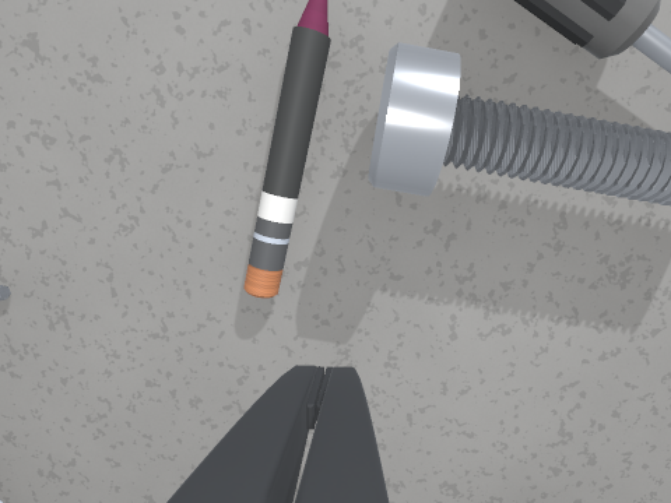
Identify the one closer to the camera: the bolt @ <557, 147> or the marker @ <288, 150>.
A. the bolt
B. the marker
A
When you look at this photo, can you tell me which of the two, the screwdriver @ <631, 25> or the surface at <213, 157>, is positioned farther away from the camera that took it?
A. the screwdriver @ <631, 25>
B. the surface at <213, 157>
B
The surface at <635, 32> vs the surface at <611, 461>: is the first one nearer the camera?
A. No
B. Yes
B
The surface at <315, 275> — depth?
A. 0.142 m
B. 0.259 m
A
